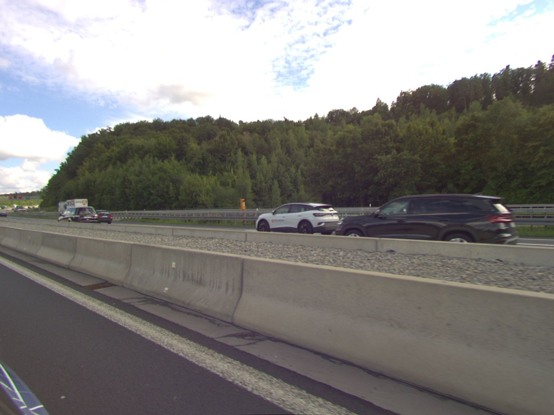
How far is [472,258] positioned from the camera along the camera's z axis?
16.1 feet

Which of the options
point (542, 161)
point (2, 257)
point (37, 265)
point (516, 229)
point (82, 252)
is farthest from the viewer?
point (542, 161)

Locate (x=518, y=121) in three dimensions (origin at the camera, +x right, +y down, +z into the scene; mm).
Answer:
(27971, -9691, 39483)

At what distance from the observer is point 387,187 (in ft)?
157

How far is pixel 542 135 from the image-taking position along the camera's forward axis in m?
38.2

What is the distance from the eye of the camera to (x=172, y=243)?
27.9ft

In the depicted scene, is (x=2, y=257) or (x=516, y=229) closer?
(x=516, y=229)

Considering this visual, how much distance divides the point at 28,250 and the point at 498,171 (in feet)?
166

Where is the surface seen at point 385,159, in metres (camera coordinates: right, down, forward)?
(13.90, -5.99, 43.81)

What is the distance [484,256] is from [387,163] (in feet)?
132

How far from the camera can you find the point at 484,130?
4362 cm

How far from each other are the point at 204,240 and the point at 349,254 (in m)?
4.32

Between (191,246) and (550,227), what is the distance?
7501 millimetres

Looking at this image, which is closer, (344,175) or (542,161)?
(542,161)

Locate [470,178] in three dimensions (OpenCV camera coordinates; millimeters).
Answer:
(24202, -3550, 42858)

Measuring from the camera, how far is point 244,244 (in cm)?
743

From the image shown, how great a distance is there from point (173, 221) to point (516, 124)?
132ft

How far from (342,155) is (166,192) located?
47155mm

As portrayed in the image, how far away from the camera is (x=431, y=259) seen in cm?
486

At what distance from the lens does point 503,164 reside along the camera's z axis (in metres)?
40.3

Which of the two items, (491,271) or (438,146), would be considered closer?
(491,271)

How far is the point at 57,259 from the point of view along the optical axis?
1016 centimetres

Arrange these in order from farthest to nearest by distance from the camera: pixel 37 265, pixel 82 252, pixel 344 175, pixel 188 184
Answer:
pixel 188 184 → pixel 344 175 → pixel 37 265 → pixel 82 252
